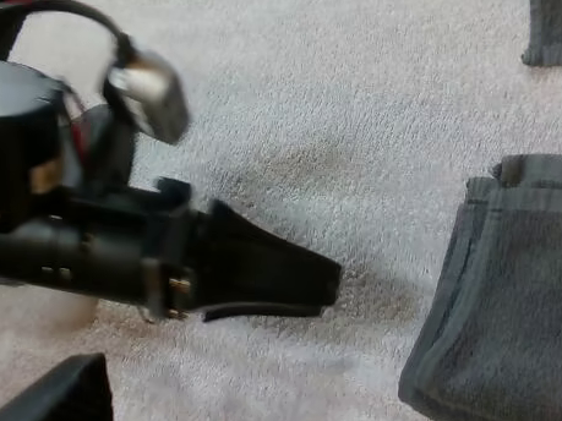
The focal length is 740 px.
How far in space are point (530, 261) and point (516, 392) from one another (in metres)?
0.071

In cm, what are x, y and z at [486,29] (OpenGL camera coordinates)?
(13.3, 11.7, -48.6)

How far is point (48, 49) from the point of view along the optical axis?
77.3 cm

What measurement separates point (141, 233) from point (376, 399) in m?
0.168

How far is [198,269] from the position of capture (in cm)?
34.4

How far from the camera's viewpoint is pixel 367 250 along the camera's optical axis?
0.468 m

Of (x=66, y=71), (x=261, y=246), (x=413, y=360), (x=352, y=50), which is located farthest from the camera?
(x=66, y=71)

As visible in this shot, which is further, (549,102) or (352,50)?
(352,50)

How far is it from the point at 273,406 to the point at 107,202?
0.576ft

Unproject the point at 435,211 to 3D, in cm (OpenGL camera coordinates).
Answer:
(9.4, 0.0, -45.3)

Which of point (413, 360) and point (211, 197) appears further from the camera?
point (211, 197)

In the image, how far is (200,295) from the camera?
34.6cm

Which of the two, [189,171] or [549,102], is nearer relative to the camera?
[549,102]

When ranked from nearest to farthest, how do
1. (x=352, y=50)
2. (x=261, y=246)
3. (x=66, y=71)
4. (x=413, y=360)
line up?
(x=261, y=246)
(x=413, y=360)
(x=352, y=50)
(x=66, y=71)

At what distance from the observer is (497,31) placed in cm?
48.1

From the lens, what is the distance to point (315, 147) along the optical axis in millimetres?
527

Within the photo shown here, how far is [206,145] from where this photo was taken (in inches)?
23.24

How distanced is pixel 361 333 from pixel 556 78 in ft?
0.624

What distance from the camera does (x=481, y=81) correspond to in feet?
1.548

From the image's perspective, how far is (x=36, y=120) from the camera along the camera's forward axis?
1.107 feet

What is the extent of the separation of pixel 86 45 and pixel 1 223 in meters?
0.429

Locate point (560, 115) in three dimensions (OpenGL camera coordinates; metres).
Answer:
(0.162, 0.055, -0.433)

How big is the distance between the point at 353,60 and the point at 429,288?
0.190m
